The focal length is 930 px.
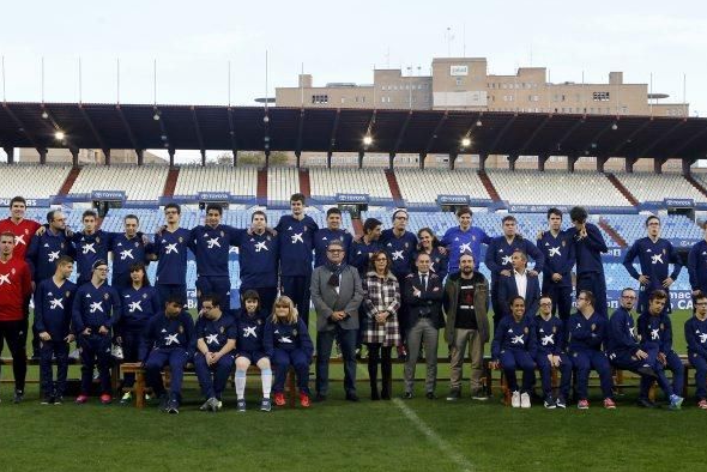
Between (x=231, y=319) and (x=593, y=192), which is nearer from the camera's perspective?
(x=231, y=319)

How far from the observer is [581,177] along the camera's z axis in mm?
48453

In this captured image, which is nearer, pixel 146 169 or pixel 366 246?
pixel 366 246

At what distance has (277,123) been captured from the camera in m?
42.2

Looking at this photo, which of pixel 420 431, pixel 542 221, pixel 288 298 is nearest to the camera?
pixel 420 431

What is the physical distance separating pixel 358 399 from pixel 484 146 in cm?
3645

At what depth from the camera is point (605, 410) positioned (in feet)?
32.2

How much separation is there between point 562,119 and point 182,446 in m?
36.8

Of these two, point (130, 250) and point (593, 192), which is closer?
point (130, 250)

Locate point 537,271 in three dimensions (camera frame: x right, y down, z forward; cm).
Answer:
(216, 41, 1087)

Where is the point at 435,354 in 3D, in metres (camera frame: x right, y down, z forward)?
(0.95, 1.37, 10.75)

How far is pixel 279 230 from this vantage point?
11159 mm

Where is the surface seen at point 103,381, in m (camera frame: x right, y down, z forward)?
(-2.81, 1.64, 10.53)

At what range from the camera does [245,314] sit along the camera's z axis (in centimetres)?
1021

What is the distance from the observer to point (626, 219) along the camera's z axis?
4406 centimetres

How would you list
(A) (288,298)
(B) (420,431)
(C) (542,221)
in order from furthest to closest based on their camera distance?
(C) (542,221), (A) (288,298), (B) (420,431)

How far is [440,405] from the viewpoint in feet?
33.4

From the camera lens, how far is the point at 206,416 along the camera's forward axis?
9397 millimetres

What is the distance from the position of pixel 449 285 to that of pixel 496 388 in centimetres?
168

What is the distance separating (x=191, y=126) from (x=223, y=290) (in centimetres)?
3219

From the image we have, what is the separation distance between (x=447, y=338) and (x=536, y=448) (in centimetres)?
324

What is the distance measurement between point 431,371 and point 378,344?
81 centimetres

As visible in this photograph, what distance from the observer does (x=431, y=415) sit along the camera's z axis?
9.46 metres
